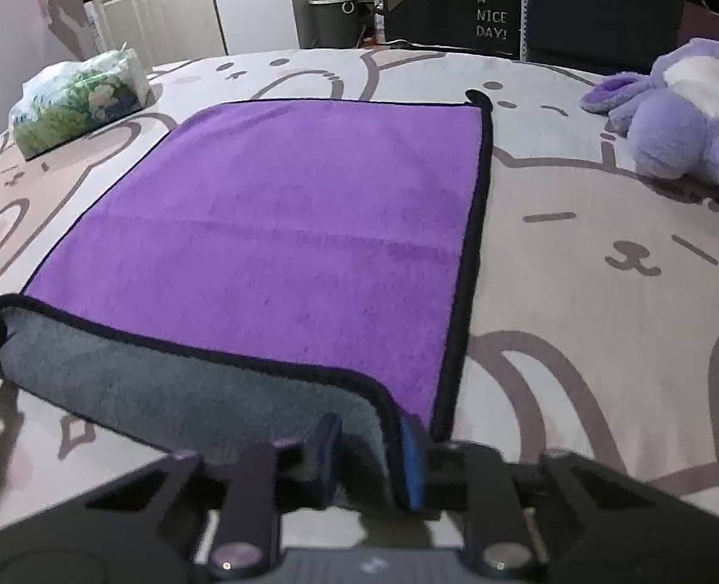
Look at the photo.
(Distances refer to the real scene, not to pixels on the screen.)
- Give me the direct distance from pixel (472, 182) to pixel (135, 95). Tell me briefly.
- The 3D distance between pixel (472, 182) and pixel (135, 95) comes to 419 millimeters.
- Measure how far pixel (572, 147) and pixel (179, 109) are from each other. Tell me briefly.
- As the crow flies, pixel (572, 147) to pixel (179, 109) is 398 millimeters.
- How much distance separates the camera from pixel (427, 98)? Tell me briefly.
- Pixel (427, 98) has a depth from the camera of 391 millimeters.
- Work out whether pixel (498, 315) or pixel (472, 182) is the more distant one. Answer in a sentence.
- Of pixel (498, 315) and pixel (472, 182), the camera is farther from pixel (472, 182).
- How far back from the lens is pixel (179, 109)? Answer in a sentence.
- In this image, the depth of pixel (179, 109) is roughly 449 millimeters.
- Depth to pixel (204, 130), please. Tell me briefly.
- The depth at pixel (204, 130) is 382 millimeters.
